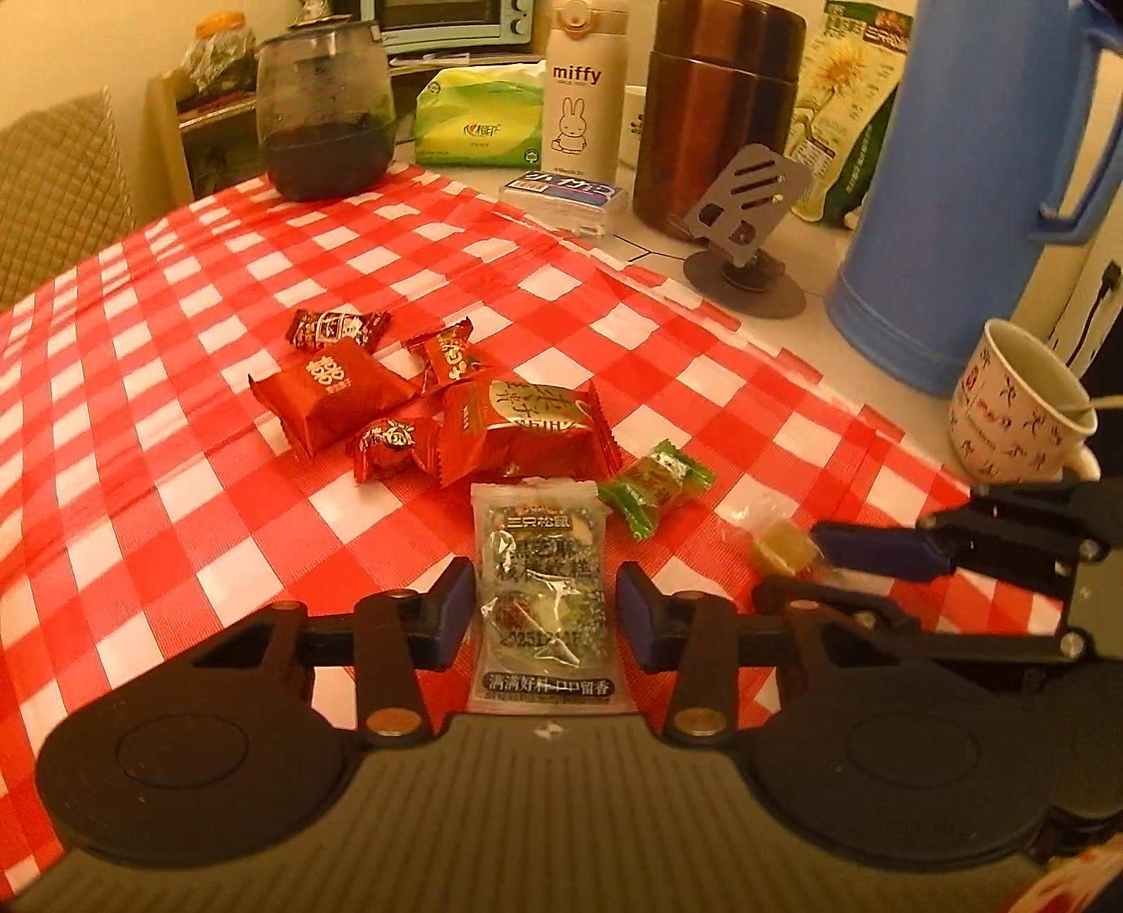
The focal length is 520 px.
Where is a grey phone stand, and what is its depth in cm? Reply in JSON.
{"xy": [751, 211], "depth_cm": 27.7}
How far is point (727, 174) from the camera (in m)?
0.291
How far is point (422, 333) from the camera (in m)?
0.258
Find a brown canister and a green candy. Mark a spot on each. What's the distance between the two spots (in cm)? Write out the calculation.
Brown canister: at (715, 105), depth: about 29.6 cm
Green candy: at (652, 484), depth: about 18.8 cm
Gap in the image plane: about 26.2 cm
Depth gap = 29.6 - 18.8 = 10.8 cm
Total distance = sqrt(gap in the image plane^2 + depth gap^2) = sqrt(26.2^2 + 10.8^2) = 28.3 cm
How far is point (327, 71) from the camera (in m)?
0.319
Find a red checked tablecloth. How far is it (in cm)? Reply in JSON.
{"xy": [175, 492], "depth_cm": 18.2}
